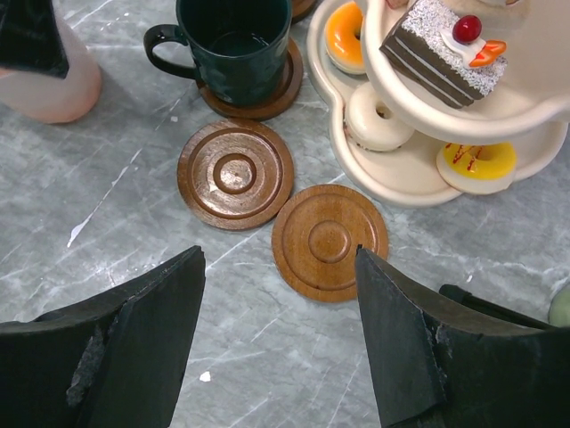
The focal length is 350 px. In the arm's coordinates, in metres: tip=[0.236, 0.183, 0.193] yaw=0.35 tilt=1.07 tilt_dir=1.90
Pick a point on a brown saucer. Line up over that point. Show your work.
Brown saucer: pixel (271, 102)
Spot straight below the gripper: (280, 270)
Gap right in the picture ≈ -0.011 m
Gap up in the picture ≈ 0.164 m
Picture right, in the arm's axes = (cos(yaw), sin(yaw)) = (cos(0.35), sin(0.35)) = (0.939, 0.343)
Picture up, in the arm's axes = (-sin(yaw), cos(yaw)) = (-0.343, 0.939)
Move = gap right × picture right + gap up × picture up = -0.011 × (0.939, 0.343) + 0.164 × (-0.343, 0.939) = (-0.067, 0.150) m
Target = tip + move = (0.236, 0.183) + (-0.067, 0.150) = (0.169, 0.333) m
Distance to move = √((-0.067)² + 0.150²) = 0.164 m
Already lined up (within 0.02 m)? 0.164 ≥ 0.02, so no
